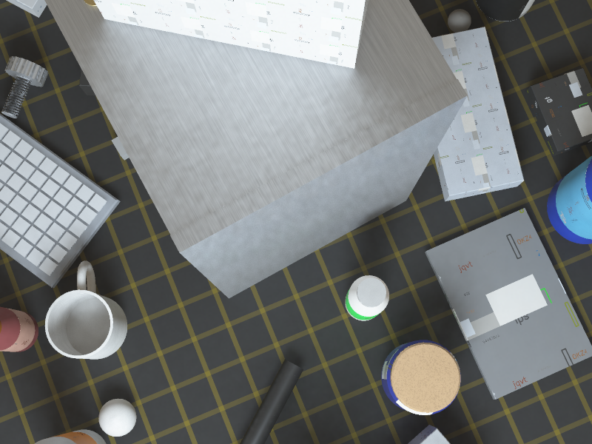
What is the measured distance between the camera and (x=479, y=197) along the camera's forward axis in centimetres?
111.5

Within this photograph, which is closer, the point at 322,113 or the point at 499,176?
the point at 322,113

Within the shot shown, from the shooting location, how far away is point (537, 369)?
3.512 feet

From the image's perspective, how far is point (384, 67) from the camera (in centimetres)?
69.4

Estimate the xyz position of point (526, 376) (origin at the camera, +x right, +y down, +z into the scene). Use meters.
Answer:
(0.268, 0.179, 1.069)

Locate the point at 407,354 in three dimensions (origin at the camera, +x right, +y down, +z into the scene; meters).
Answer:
(0.119, 0.142, 0.986)

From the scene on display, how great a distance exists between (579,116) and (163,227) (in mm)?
518

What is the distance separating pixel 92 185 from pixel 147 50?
17.33 inches

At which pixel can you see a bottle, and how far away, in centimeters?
(367, 297), 95.6 centimeters

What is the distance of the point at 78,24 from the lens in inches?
27.63

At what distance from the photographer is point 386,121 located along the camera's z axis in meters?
0.686

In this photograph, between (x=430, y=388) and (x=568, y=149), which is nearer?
(x=430, y=388)

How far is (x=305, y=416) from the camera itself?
1.076 metres

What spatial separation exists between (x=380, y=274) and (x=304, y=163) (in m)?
0.443

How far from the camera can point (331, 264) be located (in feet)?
3.623

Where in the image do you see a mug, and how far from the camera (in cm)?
(86, 320), 109.3 cm

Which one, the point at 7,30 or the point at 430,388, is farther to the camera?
the point at 7,30

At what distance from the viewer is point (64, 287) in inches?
43.45

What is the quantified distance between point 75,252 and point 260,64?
0.490 meters
